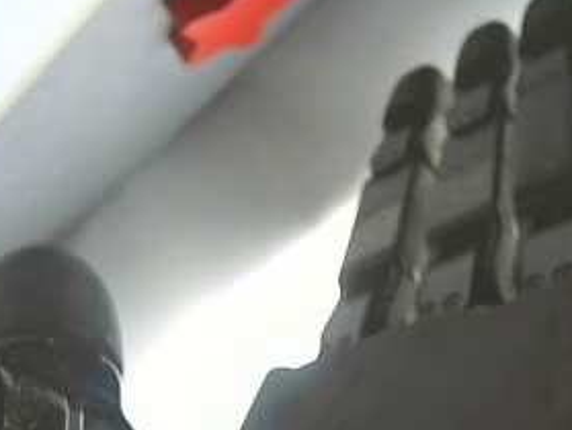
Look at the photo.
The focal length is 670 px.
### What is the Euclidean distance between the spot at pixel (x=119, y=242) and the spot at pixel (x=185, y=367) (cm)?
9.4

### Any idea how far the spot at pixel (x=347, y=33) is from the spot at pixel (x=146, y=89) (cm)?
11.0

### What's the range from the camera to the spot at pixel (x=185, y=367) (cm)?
47.5

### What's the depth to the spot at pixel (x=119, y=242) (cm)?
47.2

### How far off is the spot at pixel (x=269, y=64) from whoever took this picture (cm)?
39.6

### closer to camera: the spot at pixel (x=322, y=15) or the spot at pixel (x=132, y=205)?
spot at pixel (x=322, y=15)

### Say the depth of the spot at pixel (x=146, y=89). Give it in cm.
35.1

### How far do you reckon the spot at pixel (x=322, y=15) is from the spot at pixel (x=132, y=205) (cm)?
18.0

